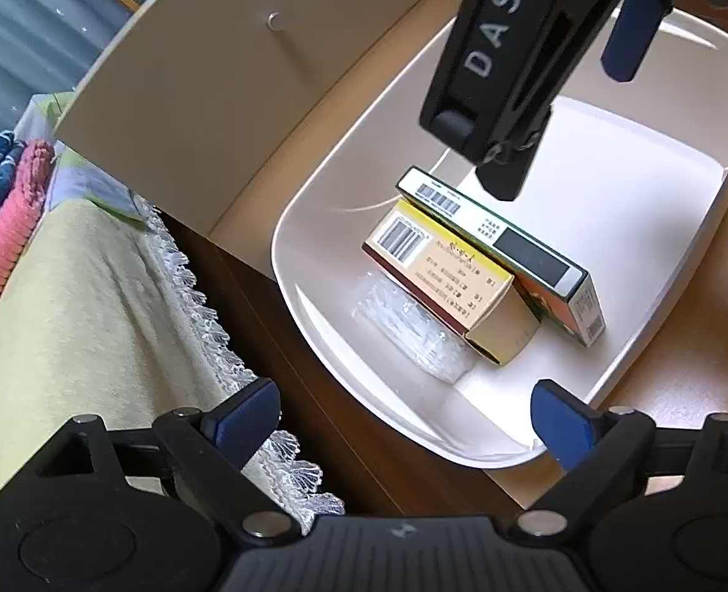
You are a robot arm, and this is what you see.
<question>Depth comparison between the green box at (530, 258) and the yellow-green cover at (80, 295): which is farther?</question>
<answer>The yellow-green cover</answer>
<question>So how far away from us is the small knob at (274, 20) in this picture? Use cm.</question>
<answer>36.8 cm</answer>
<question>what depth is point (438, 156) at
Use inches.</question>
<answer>14.3 in</answer>
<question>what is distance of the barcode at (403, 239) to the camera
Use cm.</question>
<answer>30.1 cm</answer>
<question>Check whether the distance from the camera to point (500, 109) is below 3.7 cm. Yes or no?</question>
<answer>No</answer>
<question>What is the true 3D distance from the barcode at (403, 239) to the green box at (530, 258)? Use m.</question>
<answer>0.094 m</answer>
